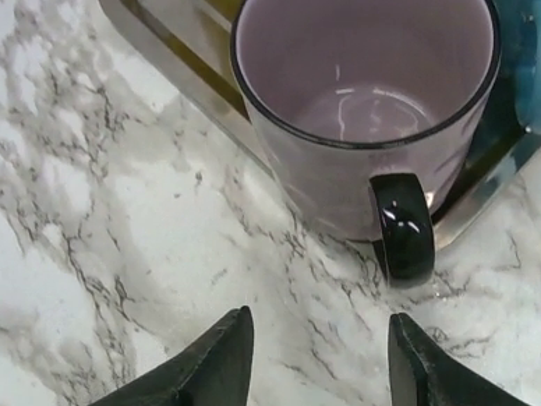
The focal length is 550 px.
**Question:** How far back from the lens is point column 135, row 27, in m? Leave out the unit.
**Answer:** 0.326

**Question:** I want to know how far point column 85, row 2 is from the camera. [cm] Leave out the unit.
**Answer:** 35.0

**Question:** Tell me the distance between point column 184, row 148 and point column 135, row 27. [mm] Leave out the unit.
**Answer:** 81

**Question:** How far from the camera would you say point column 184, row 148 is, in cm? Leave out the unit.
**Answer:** 29.8

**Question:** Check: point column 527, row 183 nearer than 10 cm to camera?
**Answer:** No

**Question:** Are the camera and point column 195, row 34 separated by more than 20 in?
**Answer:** No

